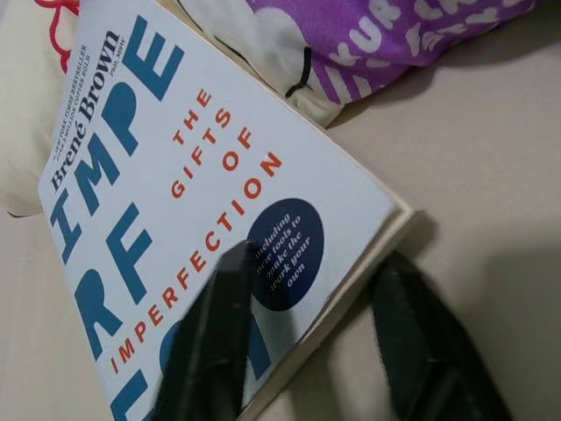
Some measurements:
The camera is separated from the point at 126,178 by one hundred fifty-nine millimetres.
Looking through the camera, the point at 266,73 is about one hundred twenty-two millimetres away.
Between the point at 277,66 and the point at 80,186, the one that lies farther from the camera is the point at 80,186.
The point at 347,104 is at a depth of one hundred thirty-seven millimetres.
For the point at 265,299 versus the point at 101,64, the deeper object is the point at 101,64.
